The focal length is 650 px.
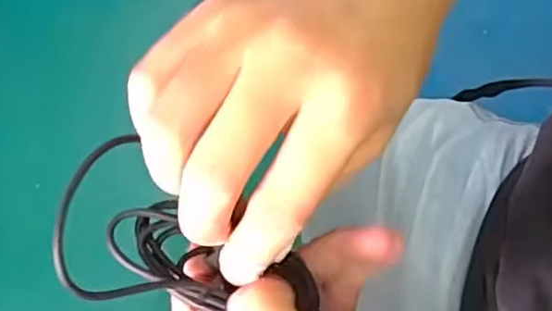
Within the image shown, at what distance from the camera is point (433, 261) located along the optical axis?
0.476m

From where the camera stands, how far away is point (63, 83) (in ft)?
1.220

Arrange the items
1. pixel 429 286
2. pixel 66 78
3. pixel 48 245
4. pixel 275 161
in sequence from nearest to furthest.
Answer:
pixel 275 161 → pixel 48 245 → pixel 66 78 → pixel 429 286

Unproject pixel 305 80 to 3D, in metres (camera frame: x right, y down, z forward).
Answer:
(0.008, -0.022, 0.194)

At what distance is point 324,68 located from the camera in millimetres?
191

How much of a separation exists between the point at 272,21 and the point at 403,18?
4.7 centimetres

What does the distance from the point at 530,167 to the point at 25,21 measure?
0.332 meters

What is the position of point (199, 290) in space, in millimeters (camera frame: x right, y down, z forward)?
(-28, 48, 228)

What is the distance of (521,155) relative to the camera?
1.634 ft

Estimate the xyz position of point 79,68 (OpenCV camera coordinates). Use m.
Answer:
(-0.116, -0.052, 0.378)

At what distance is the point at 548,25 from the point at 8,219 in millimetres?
1137

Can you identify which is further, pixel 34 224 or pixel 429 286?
pixel 429 286

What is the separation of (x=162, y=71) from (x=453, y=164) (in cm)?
33.2

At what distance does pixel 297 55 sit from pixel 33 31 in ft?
0.789

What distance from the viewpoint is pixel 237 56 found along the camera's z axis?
0.198 meters

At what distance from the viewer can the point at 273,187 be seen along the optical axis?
0.204 m

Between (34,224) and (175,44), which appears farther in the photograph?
(34,224)

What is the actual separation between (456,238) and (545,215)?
0.067m

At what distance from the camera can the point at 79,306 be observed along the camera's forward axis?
329mm

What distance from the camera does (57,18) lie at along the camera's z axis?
38.2cm

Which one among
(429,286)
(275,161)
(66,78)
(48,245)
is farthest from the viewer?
(429,286)

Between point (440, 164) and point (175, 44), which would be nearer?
point (175, 44)

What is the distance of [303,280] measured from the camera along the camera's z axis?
0.241m
